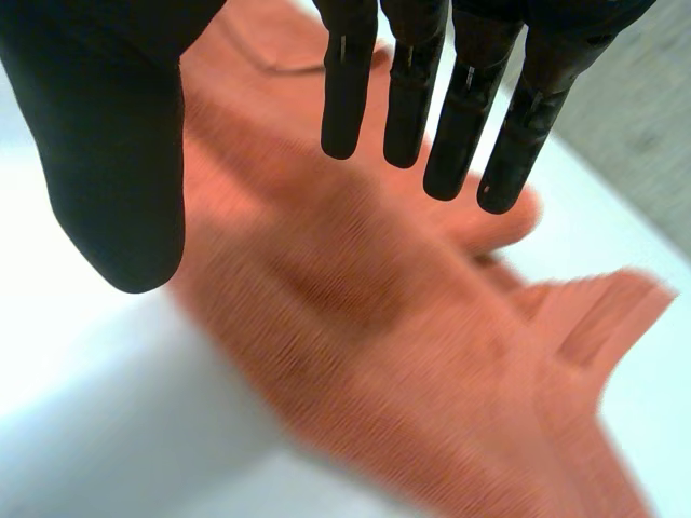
Query: what depth is the surface at <549, 147> at
In cm, please.
Result: 61.0 centimetres
Query: Tell me the distance from the viewpoint to the surface at <590, 83>. In cm, please.
Result: 60.6 centimetres
Query: Give the range difference of the surface at <625, 53> relative to the surface at <534, 251>. In cm, please.
Result: 14.7 centimetres
Query: Does the surface at <665, 100> fall at a range of less than 40 centimetres from the camera?
Result: No
Query: Is the surface at <667, 18> out past 130 centimetres from the camera?
Result: No
Query: How far into the scene is the surface at <640, 200>, counting from the camera? In cm, please.
Result: 60.8 centimetres
